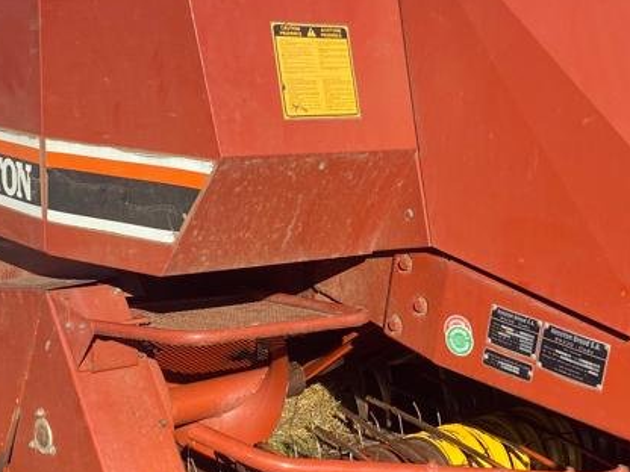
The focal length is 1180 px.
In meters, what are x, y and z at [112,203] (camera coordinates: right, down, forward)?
(-0.45, -0.07, 2.73)

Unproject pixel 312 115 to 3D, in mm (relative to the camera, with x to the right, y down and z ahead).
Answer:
(-3, -264, 2611)

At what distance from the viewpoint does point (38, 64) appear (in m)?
2.79

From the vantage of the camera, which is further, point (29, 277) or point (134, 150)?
point (29, 277)

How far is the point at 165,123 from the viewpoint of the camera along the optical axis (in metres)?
2.57

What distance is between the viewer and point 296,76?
261cm

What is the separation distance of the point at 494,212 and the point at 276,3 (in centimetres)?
67

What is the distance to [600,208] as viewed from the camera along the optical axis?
8.09 ft

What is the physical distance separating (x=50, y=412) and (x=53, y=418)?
0.02 m

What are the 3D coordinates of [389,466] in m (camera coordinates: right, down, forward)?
(0.17, 0.52, 2.65)

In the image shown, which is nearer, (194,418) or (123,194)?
(123,194)

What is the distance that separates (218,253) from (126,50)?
489mm

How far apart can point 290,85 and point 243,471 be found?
3.39 feet

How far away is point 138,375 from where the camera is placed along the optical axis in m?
2.82

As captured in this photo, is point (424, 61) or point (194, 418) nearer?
point (424, 61)

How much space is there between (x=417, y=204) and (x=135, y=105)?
2.26ft

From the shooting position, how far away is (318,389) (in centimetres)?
356

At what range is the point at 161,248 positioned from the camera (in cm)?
262

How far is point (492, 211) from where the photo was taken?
2652mm

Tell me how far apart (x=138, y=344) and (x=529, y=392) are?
37.0 inches

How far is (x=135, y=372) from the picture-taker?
9.26ft
